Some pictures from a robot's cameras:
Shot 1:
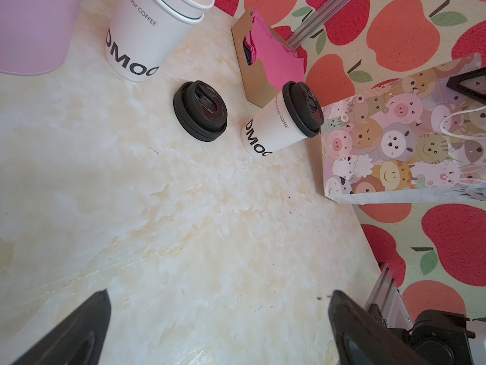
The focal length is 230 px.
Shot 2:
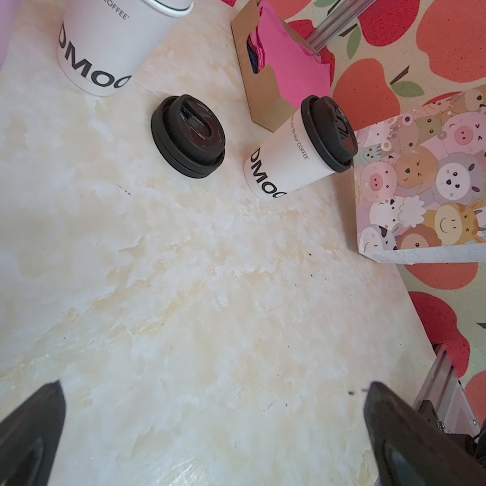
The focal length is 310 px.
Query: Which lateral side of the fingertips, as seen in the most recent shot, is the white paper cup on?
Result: Left.
